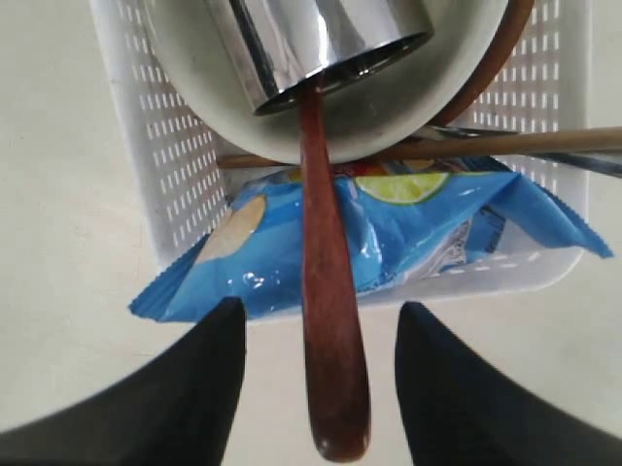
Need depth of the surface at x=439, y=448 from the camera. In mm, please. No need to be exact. 87mm.
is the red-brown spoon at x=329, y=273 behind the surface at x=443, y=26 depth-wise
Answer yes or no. No.
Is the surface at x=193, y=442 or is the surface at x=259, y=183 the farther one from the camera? The surface at x=259, y=183.
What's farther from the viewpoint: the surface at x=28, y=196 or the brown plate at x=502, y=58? The surface at x=28, y=196.
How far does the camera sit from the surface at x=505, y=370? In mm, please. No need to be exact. 277mm.
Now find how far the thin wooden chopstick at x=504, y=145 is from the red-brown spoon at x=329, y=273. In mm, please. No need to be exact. 85mm.
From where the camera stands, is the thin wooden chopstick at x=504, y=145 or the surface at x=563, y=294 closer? The thin wooden chopstick at x=504, y=145.
